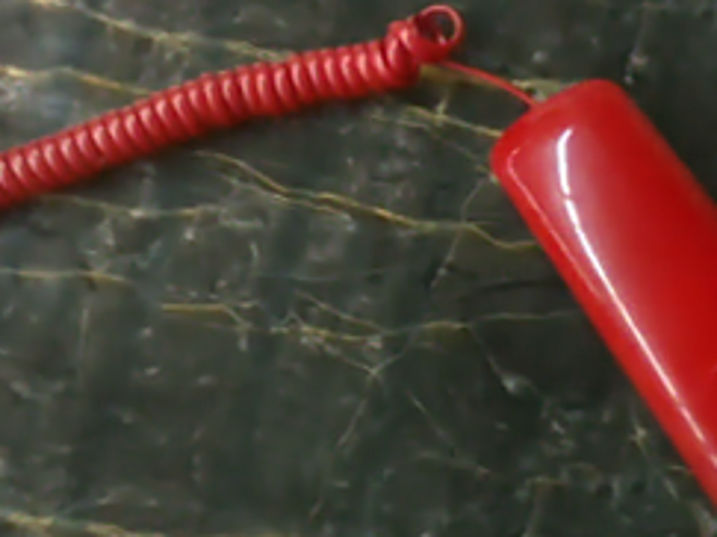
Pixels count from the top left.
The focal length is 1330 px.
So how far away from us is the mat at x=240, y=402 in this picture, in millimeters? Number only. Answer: 400
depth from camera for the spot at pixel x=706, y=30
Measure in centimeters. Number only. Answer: 39.8
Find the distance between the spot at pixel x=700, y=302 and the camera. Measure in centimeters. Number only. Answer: 35.4
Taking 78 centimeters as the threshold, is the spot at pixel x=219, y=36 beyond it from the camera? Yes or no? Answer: No.
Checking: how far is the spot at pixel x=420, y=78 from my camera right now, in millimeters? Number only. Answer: 405
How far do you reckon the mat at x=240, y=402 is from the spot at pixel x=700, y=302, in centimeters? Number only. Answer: 13.8
